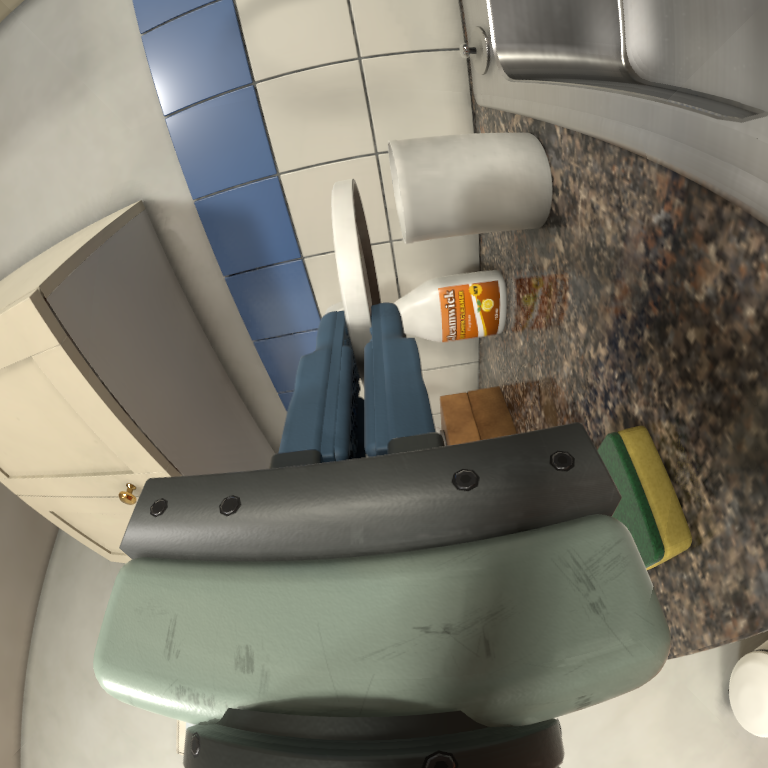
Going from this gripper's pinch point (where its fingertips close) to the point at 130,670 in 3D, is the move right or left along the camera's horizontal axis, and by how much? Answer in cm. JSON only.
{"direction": "left", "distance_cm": 3.2}

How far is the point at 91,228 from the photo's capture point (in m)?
0.443

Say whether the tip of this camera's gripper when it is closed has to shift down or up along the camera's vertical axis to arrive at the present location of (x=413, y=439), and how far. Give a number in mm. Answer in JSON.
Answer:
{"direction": "down", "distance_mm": 31}

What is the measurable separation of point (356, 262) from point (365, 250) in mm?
106

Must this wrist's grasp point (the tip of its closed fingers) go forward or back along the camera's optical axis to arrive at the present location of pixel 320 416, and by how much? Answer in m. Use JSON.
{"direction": "back", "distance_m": 0.058}

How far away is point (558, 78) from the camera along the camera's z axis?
278 mm

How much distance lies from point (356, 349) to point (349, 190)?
6.6cm

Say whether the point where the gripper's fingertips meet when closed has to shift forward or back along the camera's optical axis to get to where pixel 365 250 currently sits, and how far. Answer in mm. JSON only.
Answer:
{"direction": "forward", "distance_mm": 74}

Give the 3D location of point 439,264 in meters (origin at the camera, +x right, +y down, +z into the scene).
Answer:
(0.096, -0.206, 0.621)

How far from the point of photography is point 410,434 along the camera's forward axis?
0.278 ft

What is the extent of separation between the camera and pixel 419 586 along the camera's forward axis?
4.7cm

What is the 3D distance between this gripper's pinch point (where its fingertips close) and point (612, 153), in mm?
213

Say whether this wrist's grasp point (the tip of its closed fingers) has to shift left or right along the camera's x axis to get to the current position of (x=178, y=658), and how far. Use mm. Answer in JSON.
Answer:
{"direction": "left", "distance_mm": 23}

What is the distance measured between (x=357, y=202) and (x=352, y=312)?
96mm

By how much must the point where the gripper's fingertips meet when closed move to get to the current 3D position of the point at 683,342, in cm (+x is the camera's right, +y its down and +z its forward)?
(18.0, -0.5, 1.6)

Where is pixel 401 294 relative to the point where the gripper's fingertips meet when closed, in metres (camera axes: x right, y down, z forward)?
(0.039, -0.141, 0.508)

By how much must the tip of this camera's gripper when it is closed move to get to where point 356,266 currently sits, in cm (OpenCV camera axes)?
(-0.2, -2.3, -2.3)

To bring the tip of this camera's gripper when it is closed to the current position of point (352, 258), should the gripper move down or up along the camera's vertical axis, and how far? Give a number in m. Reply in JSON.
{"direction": "up", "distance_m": 0.026}

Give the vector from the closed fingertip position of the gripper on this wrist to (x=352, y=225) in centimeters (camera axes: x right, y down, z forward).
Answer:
(-0.4, -3.9, -2.2)

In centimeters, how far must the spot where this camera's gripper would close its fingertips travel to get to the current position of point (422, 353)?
61.7
